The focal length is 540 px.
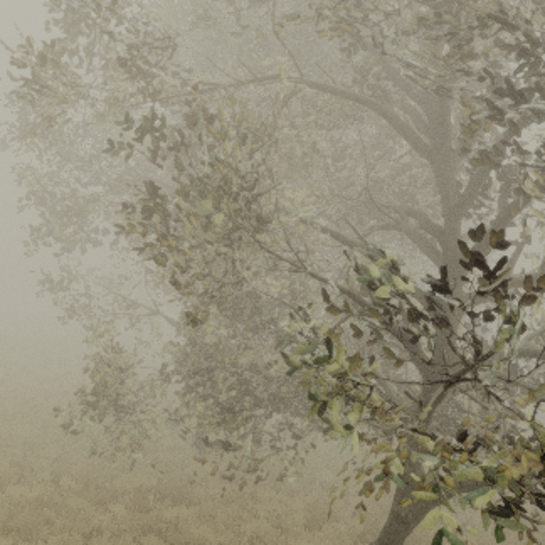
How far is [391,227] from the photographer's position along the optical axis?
10970mm

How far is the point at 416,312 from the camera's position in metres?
4.79

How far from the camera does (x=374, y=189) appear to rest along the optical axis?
41.6ft

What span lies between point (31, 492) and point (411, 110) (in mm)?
10976

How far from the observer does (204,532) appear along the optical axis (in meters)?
10.7

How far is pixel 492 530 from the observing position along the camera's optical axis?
1580cm

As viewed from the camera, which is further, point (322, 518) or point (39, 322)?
point (39, 322)

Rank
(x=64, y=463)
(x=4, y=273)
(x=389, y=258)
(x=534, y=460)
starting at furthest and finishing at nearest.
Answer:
(x=4, y=273)
(x=64, y=463)
(x=389, y=258)
(x=534, y=460)

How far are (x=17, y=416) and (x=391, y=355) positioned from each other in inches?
582

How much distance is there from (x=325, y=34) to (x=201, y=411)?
832 cm

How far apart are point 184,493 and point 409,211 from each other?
7.96 m

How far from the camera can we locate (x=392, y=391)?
32.6 ft

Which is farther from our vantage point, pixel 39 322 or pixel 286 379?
pixel 39 322

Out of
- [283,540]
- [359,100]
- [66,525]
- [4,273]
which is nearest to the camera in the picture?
[359,100]

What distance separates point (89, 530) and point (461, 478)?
8.21m

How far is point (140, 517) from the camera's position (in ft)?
36.3

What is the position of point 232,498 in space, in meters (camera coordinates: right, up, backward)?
(-0.95, -5.17, -12.86)

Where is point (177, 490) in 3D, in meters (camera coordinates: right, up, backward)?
(-2.18, -4.86, -12.50)

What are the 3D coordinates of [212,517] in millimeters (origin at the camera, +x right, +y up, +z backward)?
(-1363, -5376, -12375)

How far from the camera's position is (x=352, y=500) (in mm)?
15087

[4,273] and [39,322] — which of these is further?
[4,273]

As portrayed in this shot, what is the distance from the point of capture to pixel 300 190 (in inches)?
346
